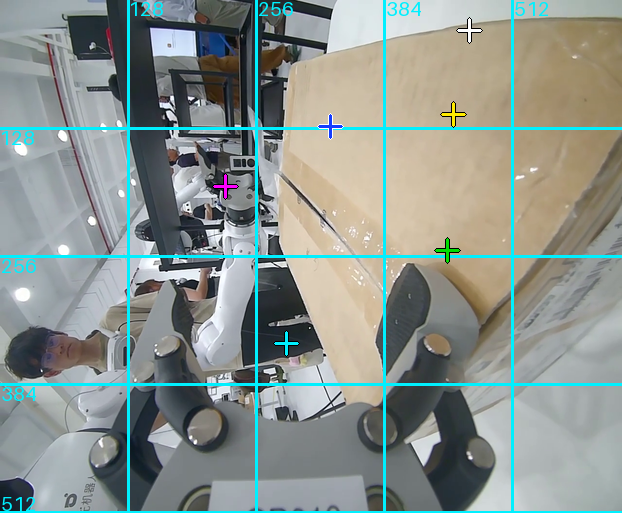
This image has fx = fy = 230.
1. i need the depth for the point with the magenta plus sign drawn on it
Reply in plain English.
From the viewpoint of this photo, the point with the magenta plus sign drawn on it is 43.8 centimeters away.
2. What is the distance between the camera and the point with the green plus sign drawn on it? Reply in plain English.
The depth of the point with the green plus sign drawn on it is 9.7 centimeters.
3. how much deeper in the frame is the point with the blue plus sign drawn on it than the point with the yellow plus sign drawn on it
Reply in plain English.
The camera's distance to the point with the blue plus sign drawn on it is greater than its distance to the point with the yellow plus sign drawn on it by 9.0 centimeters.
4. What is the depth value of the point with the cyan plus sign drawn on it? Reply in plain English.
The distance from the camera to the point with the cyan plus sign drawn on it is 91.9 centimeters.
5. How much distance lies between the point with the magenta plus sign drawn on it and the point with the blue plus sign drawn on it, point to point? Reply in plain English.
Between the point with the magenta plus sign drawn on it and the point with the blue plus sign drawn on it, the distance is 31.4 centimeters.
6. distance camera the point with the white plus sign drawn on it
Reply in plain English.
The camera is separated from the point with the white plus sign drawn on it by 7.8 centimeters.
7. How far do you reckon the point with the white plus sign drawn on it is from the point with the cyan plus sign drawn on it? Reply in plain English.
The direct distance between the point with the white plus sign drawn on it and the point with the cyan plus sign drawn on it works out to 95.4 centimeters.
